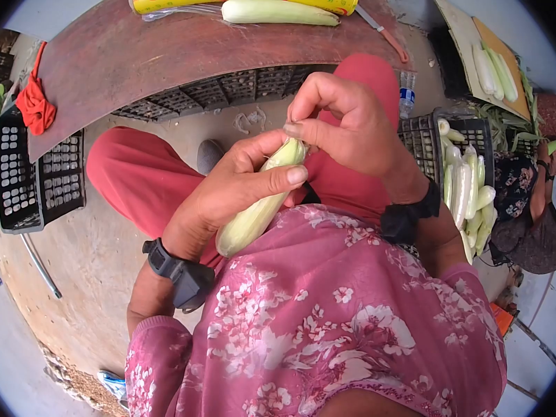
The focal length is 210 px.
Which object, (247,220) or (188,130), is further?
(188,130)

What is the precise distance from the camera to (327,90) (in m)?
0.139

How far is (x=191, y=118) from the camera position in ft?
1.885

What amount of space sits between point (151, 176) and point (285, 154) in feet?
0.670

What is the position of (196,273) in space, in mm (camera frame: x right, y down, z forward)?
(-84, 67, 203)

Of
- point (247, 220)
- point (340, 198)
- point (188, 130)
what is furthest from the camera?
point (188, 130)

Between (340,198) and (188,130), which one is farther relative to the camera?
(188,130)

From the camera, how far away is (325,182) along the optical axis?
0.370m

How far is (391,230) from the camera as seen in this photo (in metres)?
0.212

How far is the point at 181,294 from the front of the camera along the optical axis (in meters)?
0.208

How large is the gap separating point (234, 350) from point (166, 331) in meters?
0.104

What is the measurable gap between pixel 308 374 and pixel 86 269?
1050 mm

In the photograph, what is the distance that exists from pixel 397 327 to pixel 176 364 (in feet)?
0.677

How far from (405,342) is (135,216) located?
0.356 meters

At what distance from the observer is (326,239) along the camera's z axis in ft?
0.758

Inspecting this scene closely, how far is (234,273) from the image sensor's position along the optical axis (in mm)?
214

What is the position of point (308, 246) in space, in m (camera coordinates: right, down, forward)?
(0.032, 0.040, 0.226)

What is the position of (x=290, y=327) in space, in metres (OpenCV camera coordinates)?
(0.010, 0.090, 0.144)

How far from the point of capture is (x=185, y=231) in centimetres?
20.5

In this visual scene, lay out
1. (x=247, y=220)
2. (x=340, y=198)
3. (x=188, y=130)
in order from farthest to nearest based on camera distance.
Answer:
(x=188, y=130)
(x=340, y=198)
(x=247, y=220)

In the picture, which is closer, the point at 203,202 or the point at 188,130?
the point at 203,202

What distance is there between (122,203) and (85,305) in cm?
102.6

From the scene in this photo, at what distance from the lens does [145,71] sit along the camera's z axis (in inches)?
10.90
